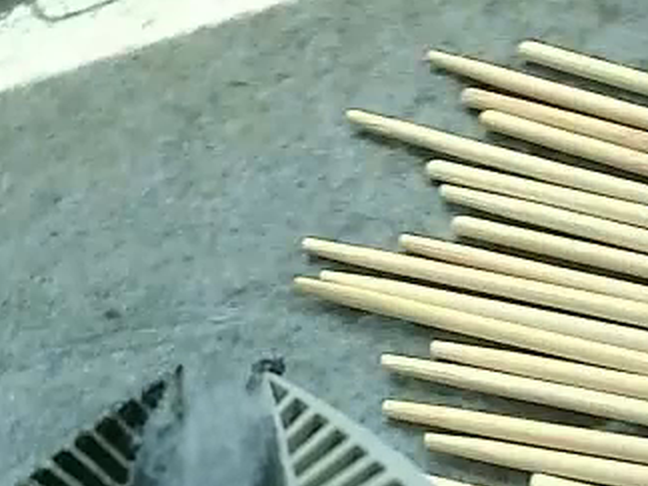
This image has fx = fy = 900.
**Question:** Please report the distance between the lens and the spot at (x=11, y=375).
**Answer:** About 11.7 inches.

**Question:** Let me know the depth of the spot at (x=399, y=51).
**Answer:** Maybe 12.0 inches.

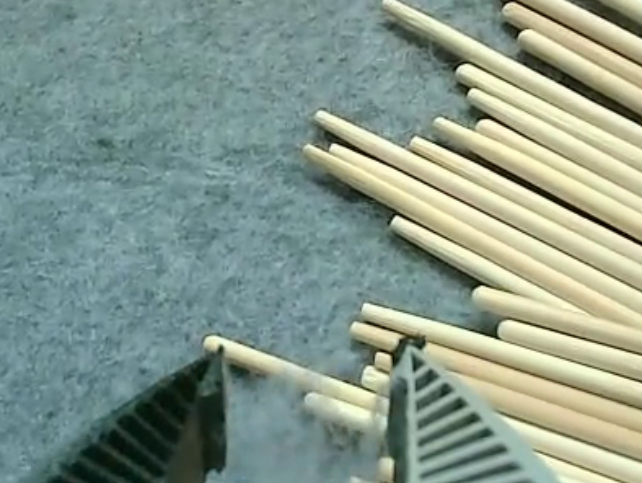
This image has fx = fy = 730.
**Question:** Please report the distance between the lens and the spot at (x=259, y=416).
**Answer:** About 7.3 inches.

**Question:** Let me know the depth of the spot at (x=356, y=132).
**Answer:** Maybe 8.5 inches.

